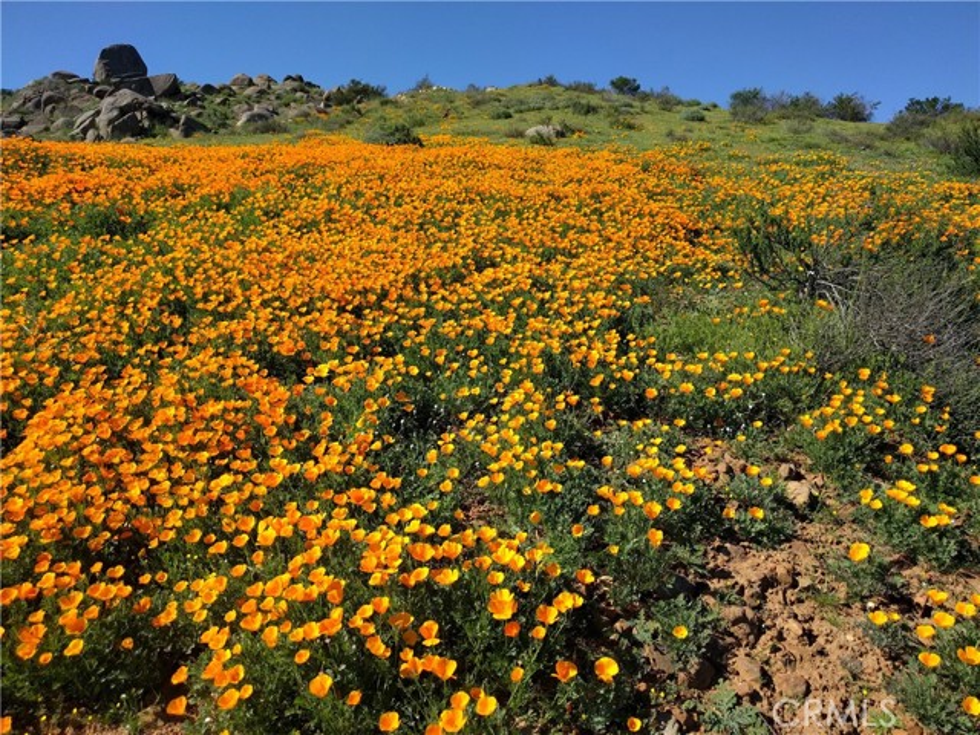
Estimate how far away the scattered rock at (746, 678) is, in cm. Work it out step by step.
Endpoints: (745, 655), (745, 696)
Physical size ≈ 22.5 cm
Size in the image = 696 − 655 = 41 px
Focal length ≈ 590 px
Distance from the camera = focal length × physical size / size in the image = 590 × 22.5 / 41 = 323.8 cm
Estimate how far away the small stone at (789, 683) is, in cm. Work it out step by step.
Endpoints: (773, 685), (810, 685)
Physical size ≈ 19.4 cm
Size in the image = 810 − 773 = 37 px
Distance from the camera = focal length × physical size / size in the image = 590 × 19.4 / 37 = 309.4 cm
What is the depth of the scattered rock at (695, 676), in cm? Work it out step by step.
Endpoints: (677, 675), (717, 675)
Physical size ≈ 21.5 cm
Size in the image = 717 − 677 = 40 px
Distance from the camera = focal length × physical size / size in the image = 590 × 21.5 / 40 = 317.1 cm
